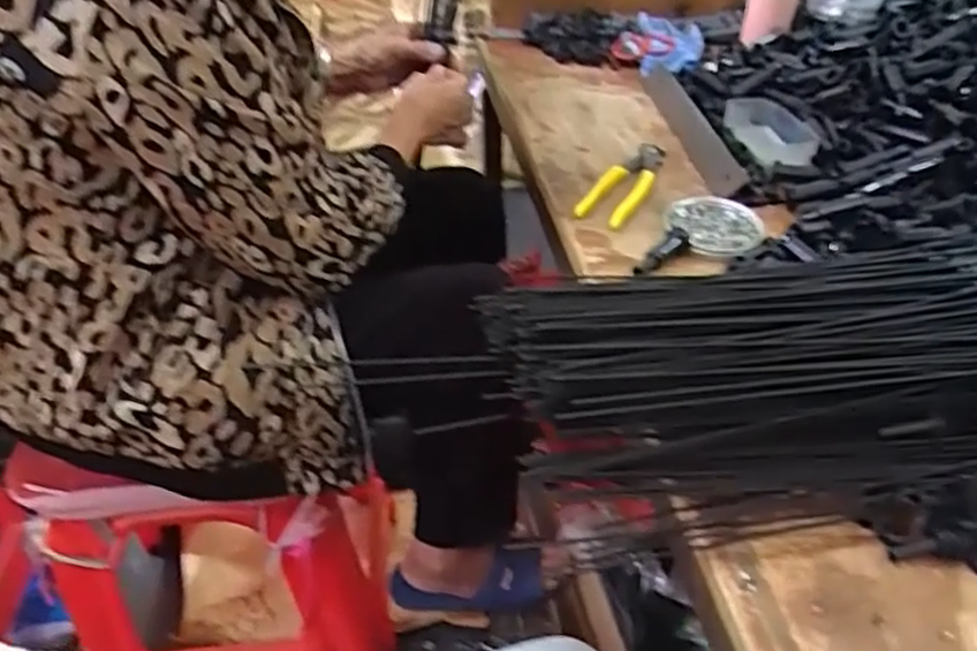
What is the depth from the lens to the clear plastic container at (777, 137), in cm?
85.6
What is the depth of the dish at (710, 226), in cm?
71.3
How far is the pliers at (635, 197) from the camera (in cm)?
76.5
